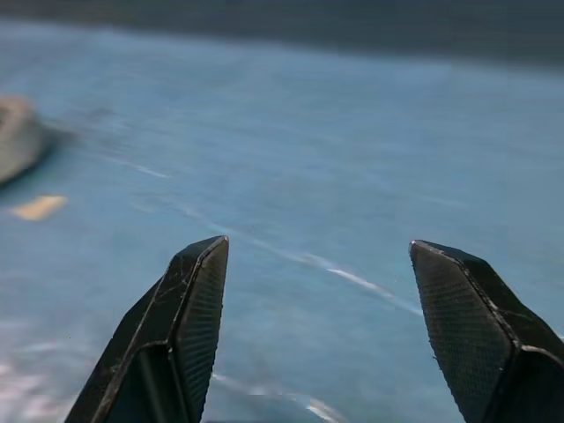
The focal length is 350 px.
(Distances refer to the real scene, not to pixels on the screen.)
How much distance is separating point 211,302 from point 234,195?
0.150 metres

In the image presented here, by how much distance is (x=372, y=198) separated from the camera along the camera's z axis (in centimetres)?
21.2

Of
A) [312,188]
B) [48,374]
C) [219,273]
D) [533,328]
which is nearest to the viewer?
[533,328]

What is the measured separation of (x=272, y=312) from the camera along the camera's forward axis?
171 millimetres

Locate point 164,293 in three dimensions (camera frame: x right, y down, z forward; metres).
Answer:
(-0.023, 0.017, 0.071)

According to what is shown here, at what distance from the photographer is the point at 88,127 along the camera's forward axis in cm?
32.9

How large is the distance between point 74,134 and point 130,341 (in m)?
0.323

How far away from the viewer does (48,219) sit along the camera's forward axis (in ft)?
0.795

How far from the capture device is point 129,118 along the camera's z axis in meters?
0.330

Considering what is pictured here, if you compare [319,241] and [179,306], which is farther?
[319,241]

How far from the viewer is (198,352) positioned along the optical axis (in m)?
0.073

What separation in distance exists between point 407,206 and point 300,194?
65 mm

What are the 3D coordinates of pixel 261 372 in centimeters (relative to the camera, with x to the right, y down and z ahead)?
(-0.8, 7.2, 15.4)

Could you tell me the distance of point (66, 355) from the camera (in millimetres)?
170

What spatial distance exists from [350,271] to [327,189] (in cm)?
6.2

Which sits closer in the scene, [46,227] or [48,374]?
[48,374]

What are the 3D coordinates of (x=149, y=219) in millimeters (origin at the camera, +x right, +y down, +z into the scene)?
(-83, 5, 225)

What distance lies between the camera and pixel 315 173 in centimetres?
23.4

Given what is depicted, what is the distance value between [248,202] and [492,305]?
16.8cm

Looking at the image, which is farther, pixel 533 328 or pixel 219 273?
pixel 219 273

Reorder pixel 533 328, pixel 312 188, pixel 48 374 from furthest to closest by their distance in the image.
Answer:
pixel 312 188
pixel 48 374
pixel 533 328

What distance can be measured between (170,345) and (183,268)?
0.020 meters

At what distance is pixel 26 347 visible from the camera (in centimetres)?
17.6
